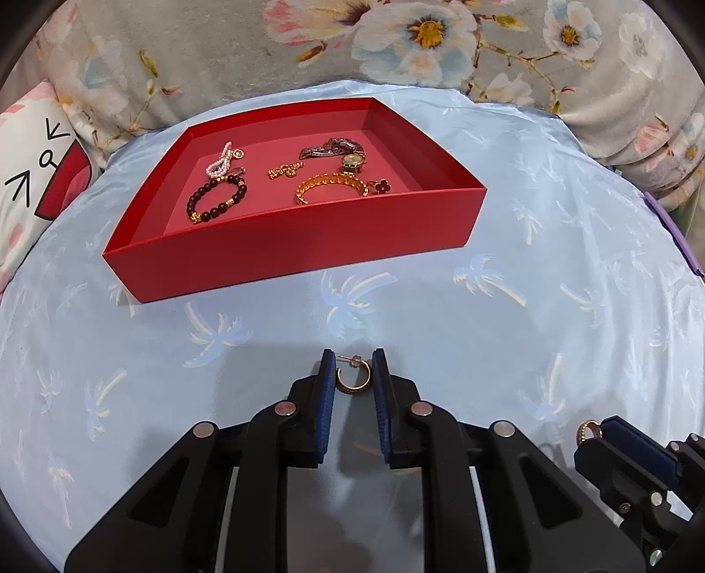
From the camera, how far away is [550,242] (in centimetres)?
19.1

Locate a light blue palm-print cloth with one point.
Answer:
(529, 287)

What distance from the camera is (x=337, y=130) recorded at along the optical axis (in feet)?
1.02

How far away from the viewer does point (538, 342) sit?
0.440 feet

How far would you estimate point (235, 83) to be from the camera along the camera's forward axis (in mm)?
338

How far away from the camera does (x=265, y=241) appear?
138 mm

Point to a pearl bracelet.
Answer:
(223, 161)

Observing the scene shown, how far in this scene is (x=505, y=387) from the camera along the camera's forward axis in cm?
11.8

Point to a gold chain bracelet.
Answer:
[331,187]

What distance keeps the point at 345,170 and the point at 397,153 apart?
0.223 ft

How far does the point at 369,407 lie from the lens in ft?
0.38

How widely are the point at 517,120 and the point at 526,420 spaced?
47.7cm

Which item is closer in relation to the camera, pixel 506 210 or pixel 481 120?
pixel 506 210

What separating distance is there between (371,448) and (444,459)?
56 mm

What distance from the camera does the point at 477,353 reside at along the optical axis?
0.432 ft

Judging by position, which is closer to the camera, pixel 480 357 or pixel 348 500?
pixel 348 500

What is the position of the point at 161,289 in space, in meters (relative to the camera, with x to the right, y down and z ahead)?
(-0.123, 0.002, 0.142)

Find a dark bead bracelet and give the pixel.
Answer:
[216,199]

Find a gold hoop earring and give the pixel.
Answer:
[354,380]

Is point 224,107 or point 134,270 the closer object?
point 134,270

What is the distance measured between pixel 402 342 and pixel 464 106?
474 millimetres

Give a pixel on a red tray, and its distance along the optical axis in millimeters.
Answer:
[287, 247], 145 millimeters

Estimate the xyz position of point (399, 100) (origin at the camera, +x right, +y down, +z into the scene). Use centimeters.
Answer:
(7.1, -27.9, 33.4)
